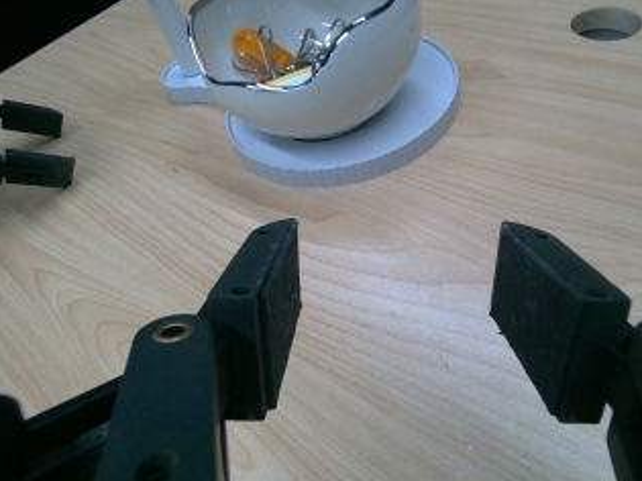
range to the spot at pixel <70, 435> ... 67 millimeters
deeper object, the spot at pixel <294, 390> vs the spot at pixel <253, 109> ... the spot at pixel <253, 109>
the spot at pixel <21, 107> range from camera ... 374 millimeters
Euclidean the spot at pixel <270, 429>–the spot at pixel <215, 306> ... 142 millimeters
